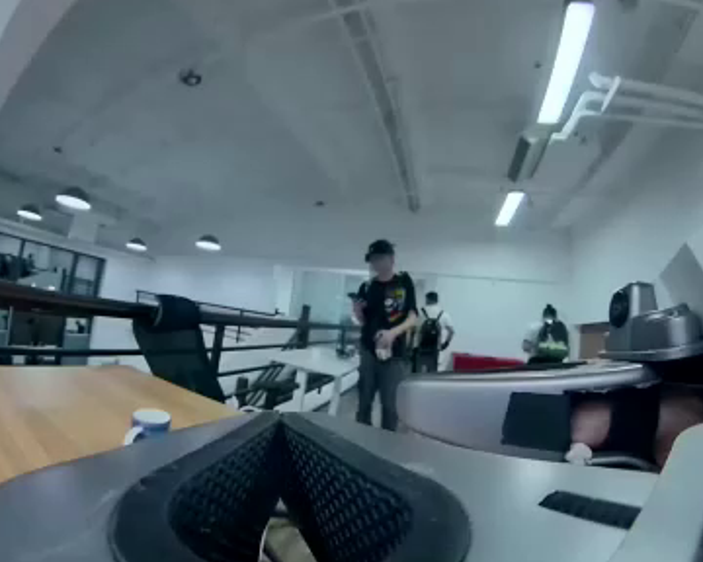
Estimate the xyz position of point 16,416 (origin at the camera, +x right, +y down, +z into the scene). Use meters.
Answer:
(-0.680, 0.313, 0.340)

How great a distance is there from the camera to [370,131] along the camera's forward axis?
133.52 inches

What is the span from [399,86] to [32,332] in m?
7.797

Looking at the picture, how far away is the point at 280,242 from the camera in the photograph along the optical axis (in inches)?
215.24

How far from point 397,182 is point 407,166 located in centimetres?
52.2

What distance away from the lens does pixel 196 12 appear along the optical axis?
1.634m

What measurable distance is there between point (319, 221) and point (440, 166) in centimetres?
240.2

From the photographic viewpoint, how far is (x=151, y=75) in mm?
2147

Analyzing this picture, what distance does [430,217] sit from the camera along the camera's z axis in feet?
18.254

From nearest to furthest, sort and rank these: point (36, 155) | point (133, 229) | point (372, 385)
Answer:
point (372, 385) < point (36, 155) < point (133, 229)

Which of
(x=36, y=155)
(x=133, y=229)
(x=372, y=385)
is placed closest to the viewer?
(x=372, y=385)

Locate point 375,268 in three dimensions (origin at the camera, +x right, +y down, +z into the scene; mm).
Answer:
(195, -99, 2372)

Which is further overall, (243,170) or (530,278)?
(530,278)

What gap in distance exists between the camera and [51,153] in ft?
9.414

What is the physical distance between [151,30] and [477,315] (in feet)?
19.732

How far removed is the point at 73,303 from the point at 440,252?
545.5 centimetres

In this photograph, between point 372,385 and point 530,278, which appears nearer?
point 372,385

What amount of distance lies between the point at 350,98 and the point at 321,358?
8.499 feet

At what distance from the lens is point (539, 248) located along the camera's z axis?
518.5 cm

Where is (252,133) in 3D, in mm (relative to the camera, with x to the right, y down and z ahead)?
(-1165, -1869, 3297)

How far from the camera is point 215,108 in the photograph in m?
2.788

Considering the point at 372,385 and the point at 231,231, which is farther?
the point at 231,231

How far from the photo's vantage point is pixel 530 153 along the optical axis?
2.587 metres
